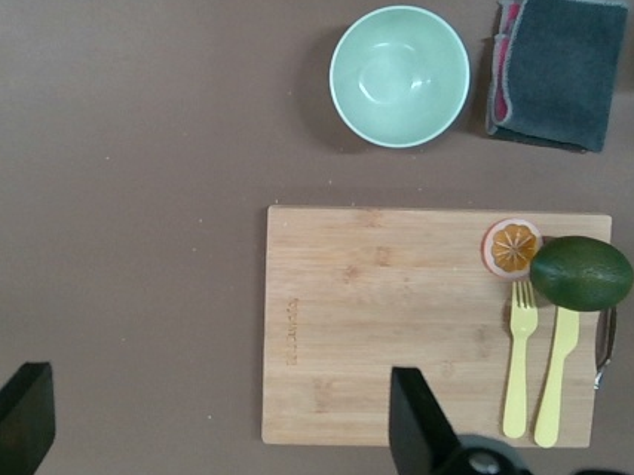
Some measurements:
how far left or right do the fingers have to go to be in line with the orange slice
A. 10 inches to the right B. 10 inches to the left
A
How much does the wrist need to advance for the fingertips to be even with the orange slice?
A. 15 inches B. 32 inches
A
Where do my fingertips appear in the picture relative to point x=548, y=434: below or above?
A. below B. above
B
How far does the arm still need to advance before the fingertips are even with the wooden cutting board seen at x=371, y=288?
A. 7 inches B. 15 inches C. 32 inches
B
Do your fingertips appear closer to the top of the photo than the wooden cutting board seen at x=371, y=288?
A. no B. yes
A
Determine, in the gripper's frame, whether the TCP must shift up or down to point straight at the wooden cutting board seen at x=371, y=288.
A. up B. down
B
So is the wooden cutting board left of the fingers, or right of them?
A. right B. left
A
